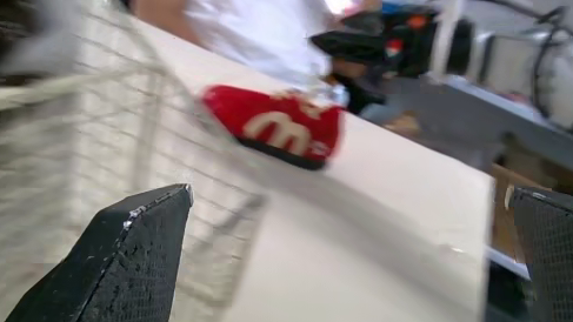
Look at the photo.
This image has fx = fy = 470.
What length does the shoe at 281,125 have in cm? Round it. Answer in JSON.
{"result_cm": 15}

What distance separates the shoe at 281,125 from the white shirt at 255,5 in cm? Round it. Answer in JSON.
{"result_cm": 60}

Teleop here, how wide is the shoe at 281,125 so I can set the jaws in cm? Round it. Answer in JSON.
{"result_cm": 6}

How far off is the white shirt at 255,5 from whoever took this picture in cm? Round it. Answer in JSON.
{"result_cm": 99}

